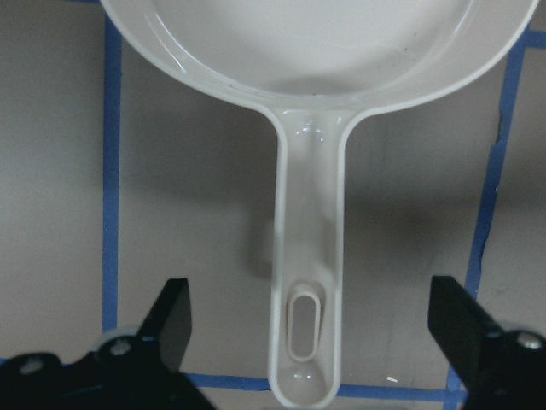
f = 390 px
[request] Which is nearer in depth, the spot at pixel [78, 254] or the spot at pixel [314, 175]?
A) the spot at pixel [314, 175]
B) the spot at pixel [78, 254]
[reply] A
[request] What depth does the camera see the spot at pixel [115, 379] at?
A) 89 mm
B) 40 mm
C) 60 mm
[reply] A
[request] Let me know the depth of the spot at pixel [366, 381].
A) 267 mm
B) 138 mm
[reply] A
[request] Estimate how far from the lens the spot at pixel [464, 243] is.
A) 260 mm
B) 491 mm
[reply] A
